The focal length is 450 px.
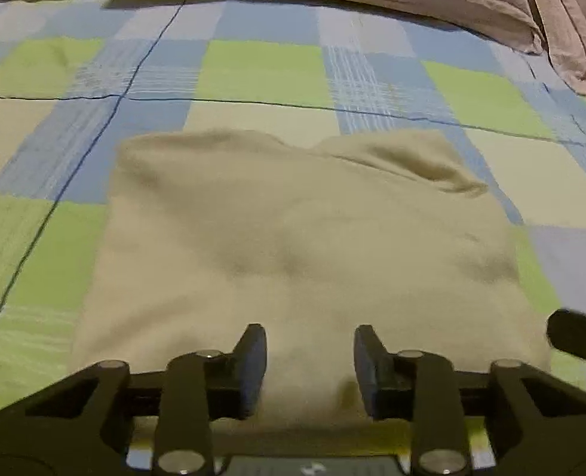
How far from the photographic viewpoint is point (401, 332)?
19.1 cm

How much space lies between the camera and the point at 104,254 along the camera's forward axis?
0.740ft

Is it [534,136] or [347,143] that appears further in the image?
[534,136]

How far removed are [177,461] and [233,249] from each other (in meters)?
0.17

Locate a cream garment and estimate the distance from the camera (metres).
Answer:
(304, 252), 0.219 metres

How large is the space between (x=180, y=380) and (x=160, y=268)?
13.9 centimetres

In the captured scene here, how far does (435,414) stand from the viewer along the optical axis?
73 millimetres

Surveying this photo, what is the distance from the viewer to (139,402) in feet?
0.29

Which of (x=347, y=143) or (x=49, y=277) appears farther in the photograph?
(x=347, y=143)

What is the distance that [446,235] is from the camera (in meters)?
0.24

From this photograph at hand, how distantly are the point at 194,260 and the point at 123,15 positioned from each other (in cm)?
55.9

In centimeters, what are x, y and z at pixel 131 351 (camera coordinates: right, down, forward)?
(-7.0, 4.9, 18.1)

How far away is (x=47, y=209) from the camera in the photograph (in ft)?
0.95

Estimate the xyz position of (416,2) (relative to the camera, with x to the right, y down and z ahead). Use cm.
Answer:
(20.5, -39.7, 65.6)

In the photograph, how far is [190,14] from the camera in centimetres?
60.7

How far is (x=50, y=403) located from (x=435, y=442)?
72 millimetres

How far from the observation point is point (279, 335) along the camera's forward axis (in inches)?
7.50

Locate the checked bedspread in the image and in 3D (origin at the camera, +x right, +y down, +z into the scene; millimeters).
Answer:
(262, 73), at (-36, -189, 488)

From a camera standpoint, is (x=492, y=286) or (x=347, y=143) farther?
(x=347, y=143)
